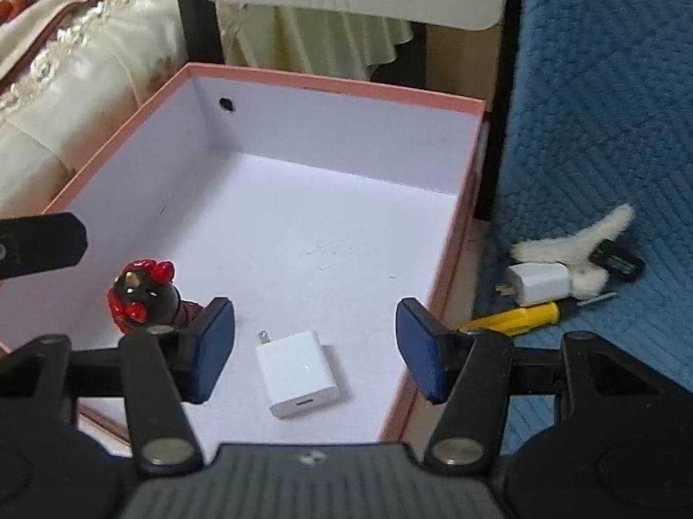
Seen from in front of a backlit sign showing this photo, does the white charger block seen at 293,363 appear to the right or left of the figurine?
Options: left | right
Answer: right
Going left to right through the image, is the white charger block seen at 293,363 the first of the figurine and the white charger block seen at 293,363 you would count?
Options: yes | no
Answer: no
